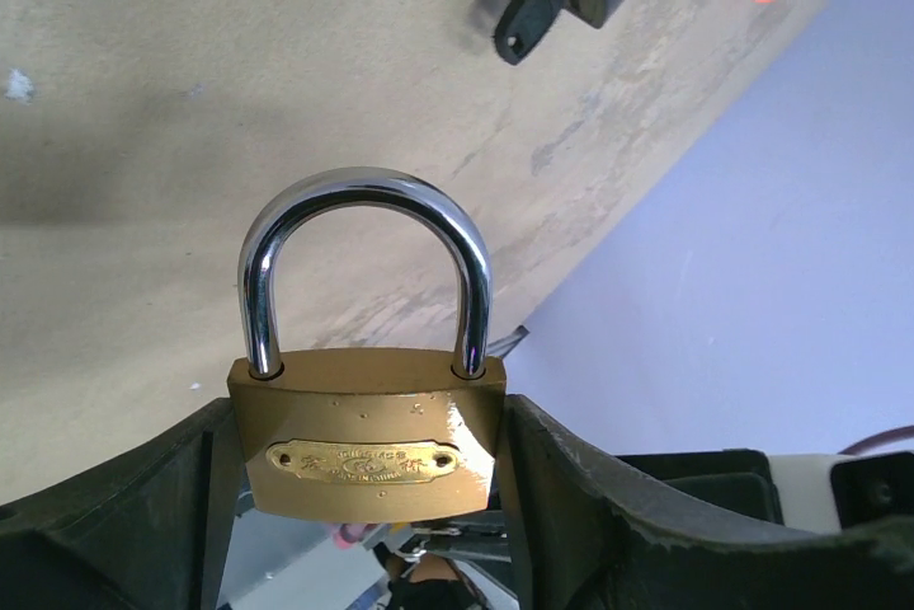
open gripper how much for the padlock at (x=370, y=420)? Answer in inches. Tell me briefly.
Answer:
Width-wise, the padlock at (x=370, y=420) comes in at 2.1 in.
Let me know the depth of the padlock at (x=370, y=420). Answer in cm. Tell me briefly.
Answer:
The range from the camera to the padlock at (x=370, y=420) is 12.7 cm.
